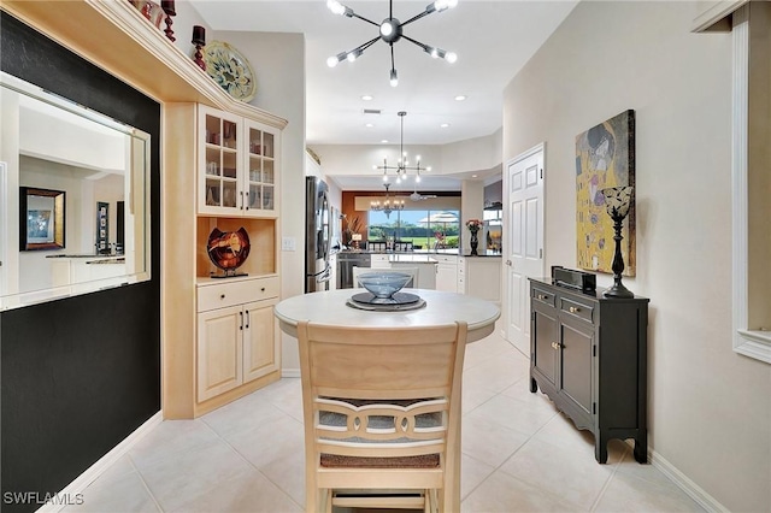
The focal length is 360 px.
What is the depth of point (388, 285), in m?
1.766
